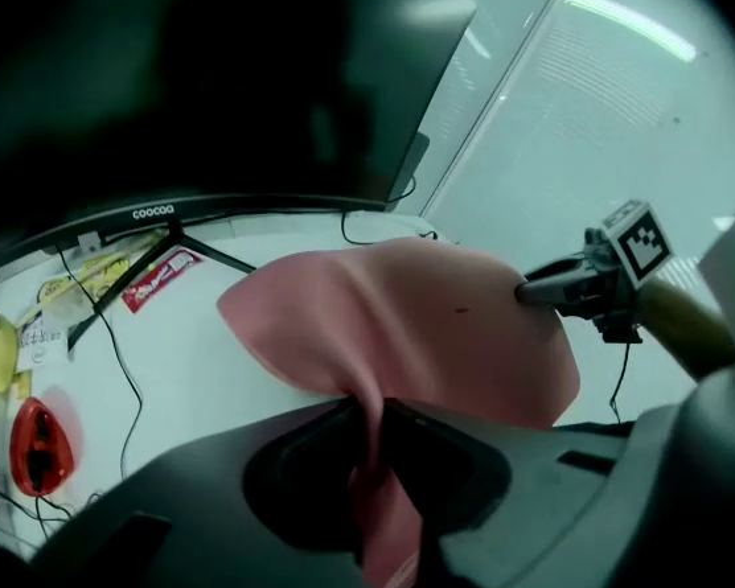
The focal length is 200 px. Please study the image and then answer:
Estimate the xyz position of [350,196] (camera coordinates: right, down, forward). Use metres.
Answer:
(-0.023, -0.139, 0.268)

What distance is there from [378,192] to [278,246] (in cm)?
19.1

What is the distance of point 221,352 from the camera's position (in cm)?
18.5

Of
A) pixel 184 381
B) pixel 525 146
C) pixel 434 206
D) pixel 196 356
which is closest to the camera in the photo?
pixel 184 381

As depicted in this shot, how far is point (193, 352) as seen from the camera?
0.17m

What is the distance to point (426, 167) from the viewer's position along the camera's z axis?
562 millimetres

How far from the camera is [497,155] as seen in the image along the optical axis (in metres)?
0.50

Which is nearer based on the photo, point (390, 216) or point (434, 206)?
point (390, 216)

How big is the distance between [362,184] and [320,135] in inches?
3.67

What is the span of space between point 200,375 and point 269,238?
0.823 ft

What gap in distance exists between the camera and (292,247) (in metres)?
0.34

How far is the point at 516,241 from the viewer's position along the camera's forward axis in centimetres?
54.0

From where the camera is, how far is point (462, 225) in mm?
660

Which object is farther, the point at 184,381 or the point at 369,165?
the point at 369,165

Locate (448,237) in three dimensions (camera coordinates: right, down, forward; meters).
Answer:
(0.302, -0.213, 0.704)

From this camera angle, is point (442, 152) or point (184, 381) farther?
point (442, 152)

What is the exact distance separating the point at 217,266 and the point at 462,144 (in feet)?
2.52

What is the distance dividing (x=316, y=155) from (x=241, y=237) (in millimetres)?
201

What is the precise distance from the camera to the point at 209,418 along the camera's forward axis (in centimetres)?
14.0

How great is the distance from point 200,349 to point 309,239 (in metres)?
0.27

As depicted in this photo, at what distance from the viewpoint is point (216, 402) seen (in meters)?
0.15

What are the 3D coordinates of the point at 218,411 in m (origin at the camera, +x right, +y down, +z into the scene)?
(-0.144, 0.114, 0.148)

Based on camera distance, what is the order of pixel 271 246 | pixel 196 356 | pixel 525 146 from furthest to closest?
pixel 525 146 → pixel 271 246 → pixel 196 356
